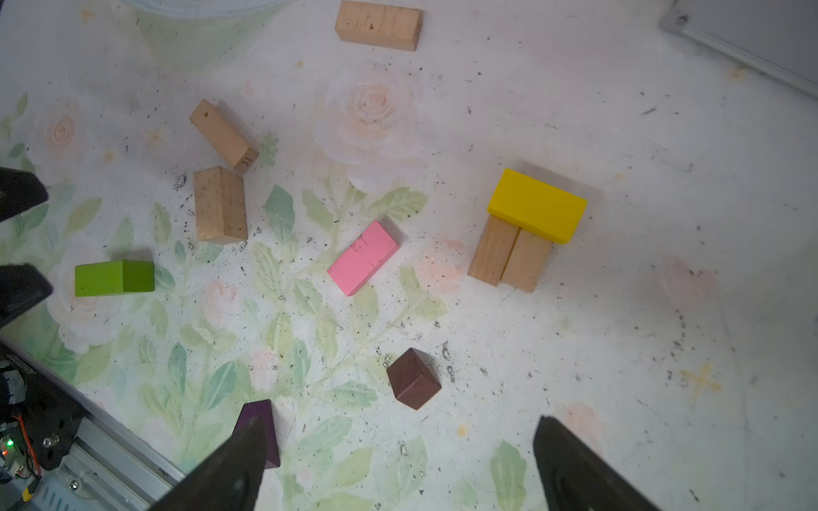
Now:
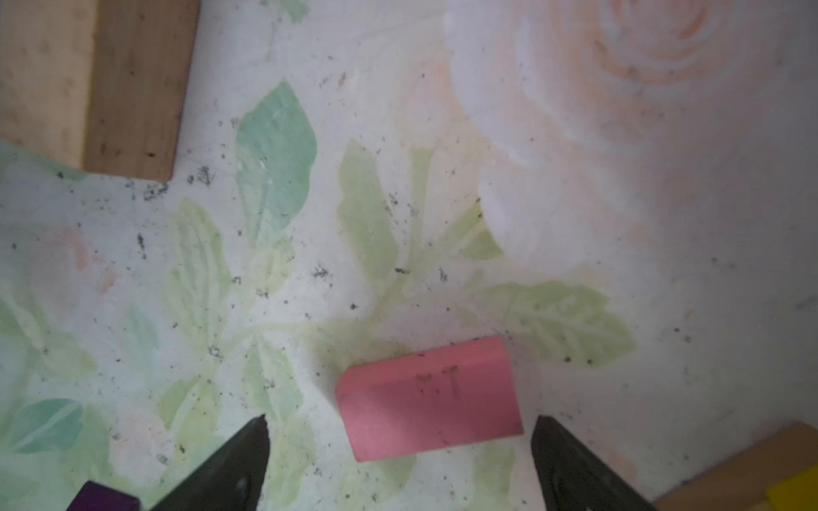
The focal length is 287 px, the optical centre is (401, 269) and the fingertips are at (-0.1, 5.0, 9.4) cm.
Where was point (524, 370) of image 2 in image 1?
[395, 229]
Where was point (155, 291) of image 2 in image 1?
[252, 286]
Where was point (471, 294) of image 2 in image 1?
[363, 214]
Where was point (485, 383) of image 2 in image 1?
[374, 234]
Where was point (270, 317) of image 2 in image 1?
[298, 268]
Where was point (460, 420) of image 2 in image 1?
[373, 253]
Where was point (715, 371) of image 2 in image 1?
[460, 188]
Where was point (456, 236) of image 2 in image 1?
[349, 198]
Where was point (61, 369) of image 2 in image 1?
[222, 348]
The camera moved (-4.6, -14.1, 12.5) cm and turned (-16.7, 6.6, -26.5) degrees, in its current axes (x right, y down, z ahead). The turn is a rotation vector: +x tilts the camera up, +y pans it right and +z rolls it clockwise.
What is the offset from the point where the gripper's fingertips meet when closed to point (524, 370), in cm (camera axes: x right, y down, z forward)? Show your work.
Match in image 1: (395, 229)
Lens distortion: small
Without the rotation = (395, 229) rotated by (16.7, -6.6, 26.5) degrees = (401, 134)
Shift in y = 134 - 370 = -236 px
Pixels from centre = 134 - 269 = -135 px
Depth = (focal length · move down - pixels from centre · move ahead) / shift = (287 · (-14.1) - (-135) · 12.5) / (-236) = (-4046.7 - (-1687.5)) / (-236) = -2359.2 / (-236) = 10.0 cm
Right of the camera ≈ 4.3 cm
Down from the camera ≈ 3.3 cm
From the fingertips = (right, down, depth) - fingertips = (4.3, 3.3, 10.0) - (-0.1, 5.0, 9.4) = (4.4, -1.7, 0.6) cm
Between the fingers? maybe
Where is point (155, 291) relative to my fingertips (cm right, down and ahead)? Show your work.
Match in image 1: (252, 286)
Lens distortion: small
Without the rotation = (252, 286) rotated by (16.7, -6.6, 26.5) degrees = (227, 115)
Shift in y = 115 - 291 = -176 px
Pixels from centre = 115 - 269 = -154 px
Depth = (focal length · move down - pixels from centre · move ahead) / shift = (287 · (-14.1) - (-154) · 12.5) / (-176) = (-4046.7 - (-1925)) / (-176) = -2121.7 / (-176) = 12.1 cm
Right of the camera = (x - centre x) · depth / focal length = (155 - 401) · 12.1 / 287 = -10.4 cm
Down from the camera = (y - centre y) · depth / focal length = (291 - 269) · 12.1 / 287 = 0.9 cm
From the fingertips = (right, down, depth) - fingertips = (-10.4, 0.9, 12.1) - (-0.1, 5.0, 9.4) = (-10.3, -4.1, 2.7) cm
Between the fingers? no
